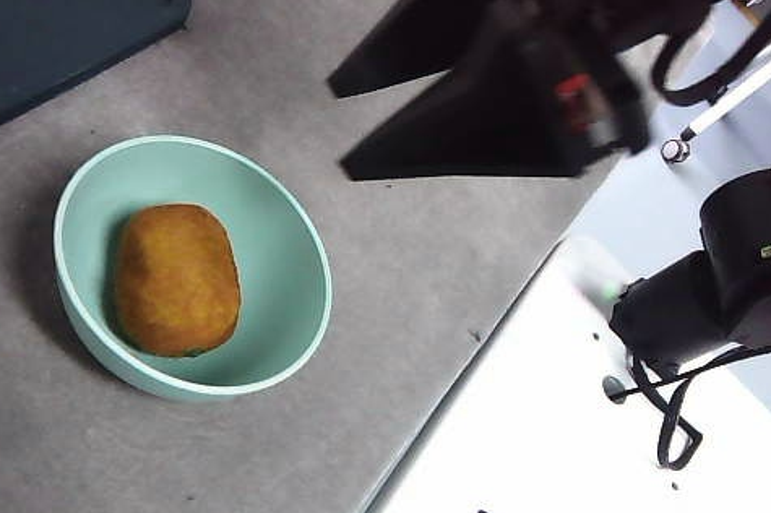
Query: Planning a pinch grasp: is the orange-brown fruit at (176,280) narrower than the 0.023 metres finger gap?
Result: Nope
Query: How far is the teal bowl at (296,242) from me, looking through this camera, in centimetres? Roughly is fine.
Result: About 35 centimetres
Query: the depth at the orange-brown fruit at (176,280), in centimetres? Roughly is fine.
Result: About 31 centimetres
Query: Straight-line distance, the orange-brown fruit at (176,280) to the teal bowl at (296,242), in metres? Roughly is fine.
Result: About 0.07 metres
